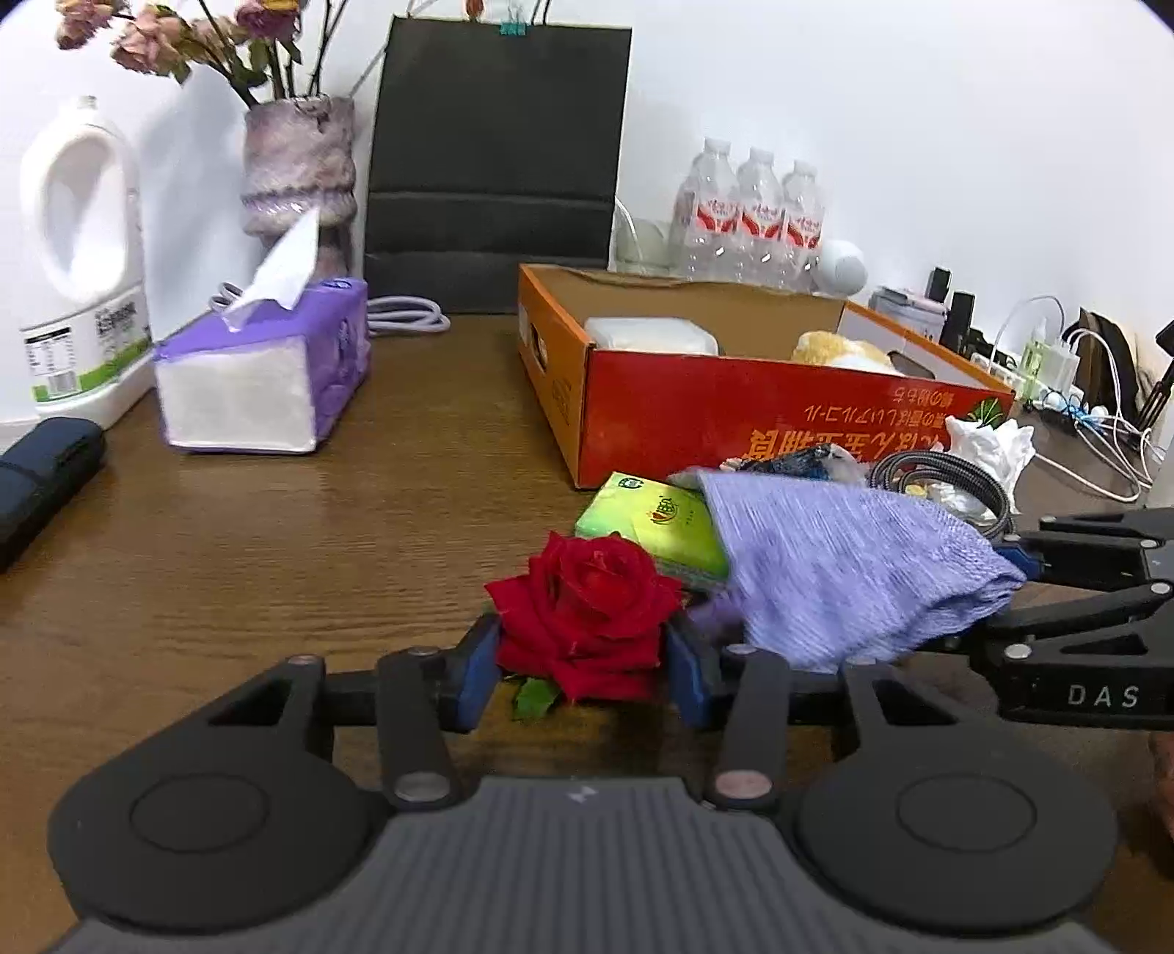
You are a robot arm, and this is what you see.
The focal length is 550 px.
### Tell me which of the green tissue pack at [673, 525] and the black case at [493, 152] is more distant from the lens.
The black case.

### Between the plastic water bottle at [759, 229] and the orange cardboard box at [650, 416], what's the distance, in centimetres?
About 49.5 cm.

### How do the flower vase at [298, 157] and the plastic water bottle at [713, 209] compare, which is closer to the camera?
The flower vase.

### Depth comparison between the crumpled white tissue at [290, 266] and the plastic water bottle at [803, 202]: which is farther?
The plastic water bottle.

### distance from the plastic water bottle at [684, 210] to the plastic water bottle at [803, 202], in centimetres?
About 16.7 cm.

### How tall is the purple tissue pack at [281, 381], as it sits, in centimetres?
About 7.3 cm.

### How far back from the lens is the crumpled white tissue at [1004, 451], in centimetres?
About 25.8 cm.

